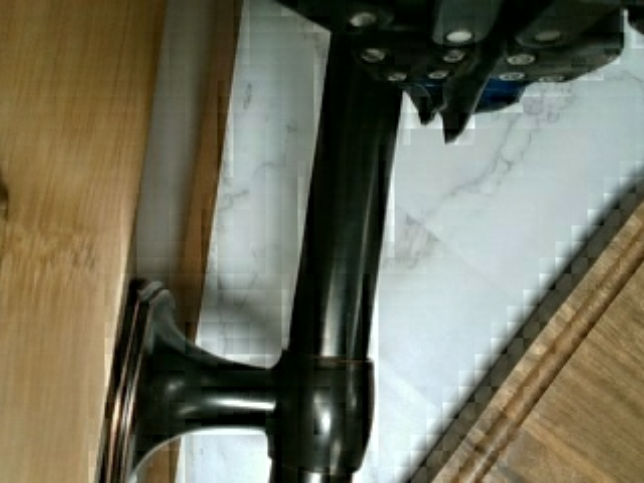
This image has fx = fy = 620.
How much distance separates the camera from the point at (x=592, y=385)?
Its depth is about 9.1 in.
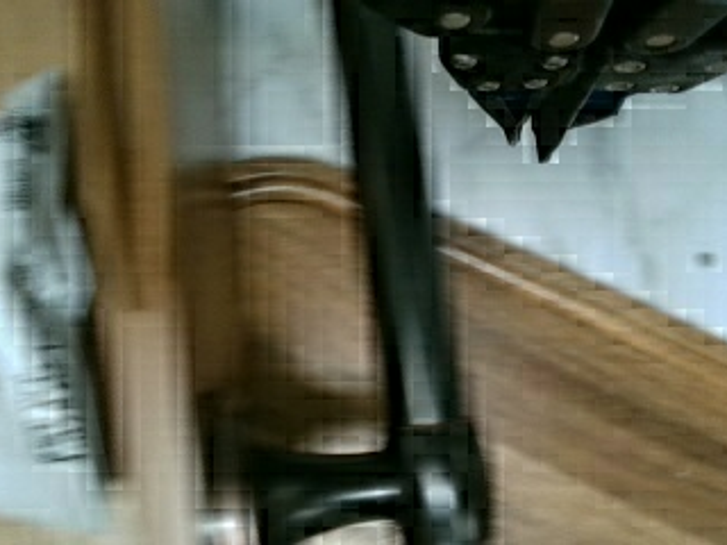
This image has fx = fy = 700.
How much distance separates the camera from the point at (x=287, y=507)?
Its depth is about 6.3 in.
